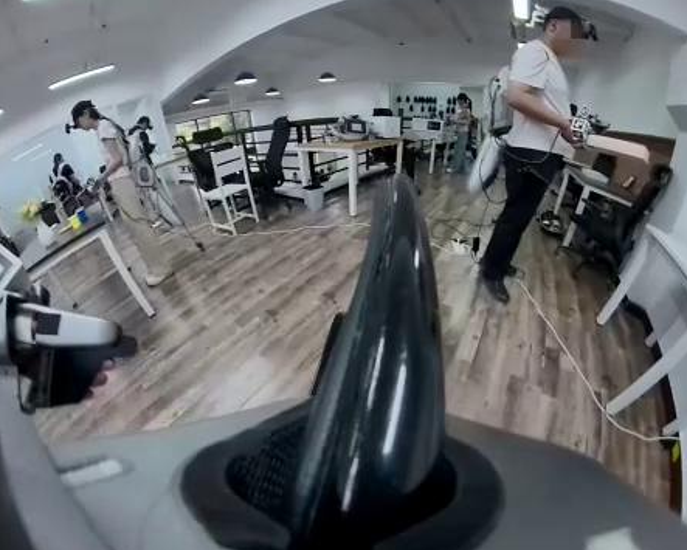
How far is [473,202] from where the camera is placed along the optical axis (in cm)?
308.6

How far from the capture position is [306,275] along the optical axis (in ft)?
5.868

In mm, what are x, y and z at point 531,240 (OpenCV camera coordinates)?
(2047, -396, 2149)

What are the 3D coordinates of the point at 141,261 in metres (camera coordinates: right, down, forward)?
(-2.307, -0.185, 2.208)

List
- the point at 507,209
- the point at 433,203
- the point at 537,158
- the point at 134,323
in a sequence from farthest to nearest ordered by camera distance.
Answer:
the point at 433,203
the point at 134,323
the point at 507,209
the point at 537,158

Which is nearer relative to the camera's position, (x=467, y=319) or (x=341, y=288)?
(x=467, y=319)

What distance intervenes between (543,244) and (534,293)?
3.482 feet

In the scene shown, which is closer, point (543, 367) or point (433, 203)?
point (543, 367)

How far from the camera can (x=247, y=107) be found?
515.7 cm

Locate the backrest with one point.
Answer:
[386, 340]

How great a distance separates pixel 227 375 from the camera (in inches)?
43.34

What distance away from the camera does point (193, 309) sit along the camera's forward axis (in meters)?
1.531

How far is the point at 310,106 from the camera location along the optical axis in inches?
205.74

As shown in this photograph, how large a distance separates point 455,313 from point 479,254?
2.821 feet

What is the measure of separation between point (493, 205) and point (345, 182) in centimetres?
230.9

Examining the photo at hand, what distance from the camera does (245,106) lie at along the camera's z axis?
512.3 cm

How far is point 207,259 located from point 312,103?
17.128ft

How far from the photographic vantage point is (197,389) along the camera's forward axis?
1.027m
